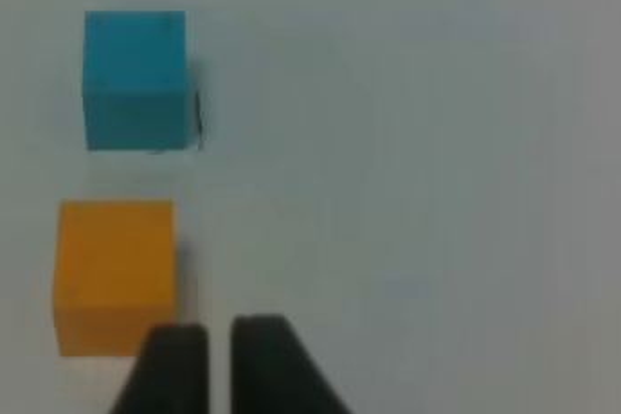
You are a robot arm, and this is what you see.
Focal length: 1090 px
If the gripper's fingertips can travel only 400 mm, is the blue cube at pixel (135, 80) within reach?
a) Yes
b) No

a

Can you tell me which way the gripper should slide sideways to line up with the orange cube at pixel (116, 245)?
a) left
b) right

a

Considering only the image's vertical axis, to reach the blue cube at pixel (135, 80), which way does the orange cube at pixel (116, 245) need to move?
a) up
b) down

a

